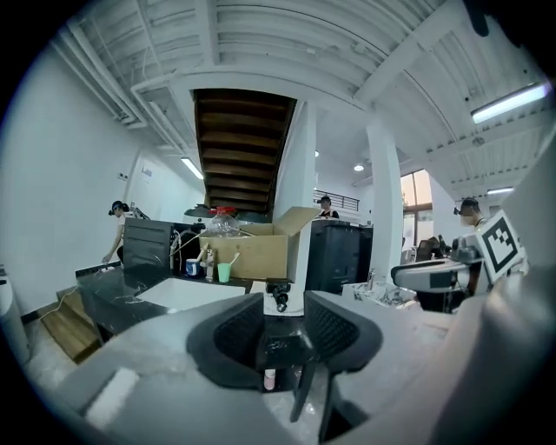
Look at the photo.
Say how far the point at [227, 258] is from the point at [237, 184]. (Unit: mm)
About 1841 mm
What's the distance between the point at [297, 302] and the point at [207, 270] in mm?
About 514 mm
Is the point at [297, 302] less than 700 mm away from where the picture was taken?
Yes
Is the point at [227, 258] farther from the camera than the point at [378, 245], or is it the other way around?
The point at [378, 245]
From this vantage point, how far off is the point at [269, 247] in mm?
About 759 mm
In this picture, how far from the camera is the point at [237, 184] in mm?
About 2235 mm
Which is at a greater distance from the camera, the point at [207, 270] or the point at [309, 189]?
The point at [309, 189]
Measure how far the point at [309, 189] and the point at [269, 247] are from each other. (Unit: mm)
About 628 mm
